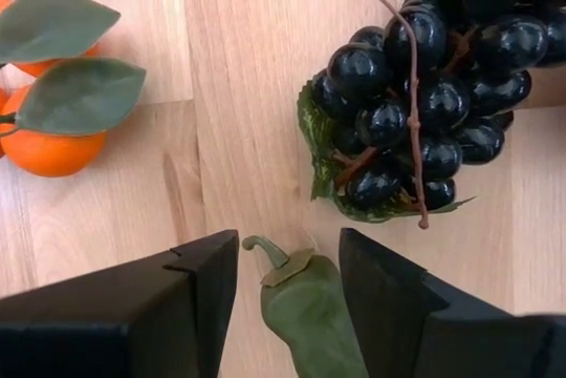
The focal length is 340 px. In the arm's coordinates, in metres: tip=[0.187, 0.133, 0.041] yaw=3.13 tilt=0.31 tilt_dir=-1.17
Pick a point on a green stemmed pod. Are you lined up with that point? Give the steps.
Green stemmed pod: pixel (311, 314)
Where the gripper would land: (290, 220)
Error right in the image ~ 0.009 m
Error up in the image ~ -0.032 m
Image right, in the arm's axes = (cos(yaw), sin(yaw)) = (cos(3.13), sin(3.13)) = (-1.000, 0.012)
Image up, in the arm's axes = (-sin(yaw), cos(yaw)) = (-0.012, -1.000)
Move = error right * image right + error up * image up = 0.009 * (-1.000, 0.012) + (-0.032) * (-0.012, -1.000) = (-0.009, 0.032) m
New position = tip + move = (0.187, 0.133) + (-0.009, 0.032) = (0.178, 0.165) m
Length of the move = sqrt((-0.009)**2 + 0.032**2) = 0.033 m
Lined up (within 0.02 m)? 0.033 >= 0.02, so no
